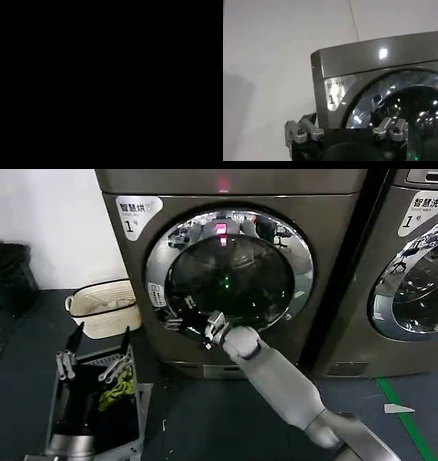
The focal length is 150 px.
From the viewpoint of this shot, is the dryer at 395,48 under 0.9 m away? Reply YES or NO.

YES

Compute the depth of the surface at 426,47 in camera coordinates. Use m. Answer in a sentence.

The surface at 426,47 lies at roughly 0.57 m from the camera.

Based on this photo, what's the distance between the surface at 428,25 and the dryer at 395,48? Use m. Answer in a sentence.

A straight line from the surface at 428,25 to the dryer at 395,48 would be 1.25 m long.

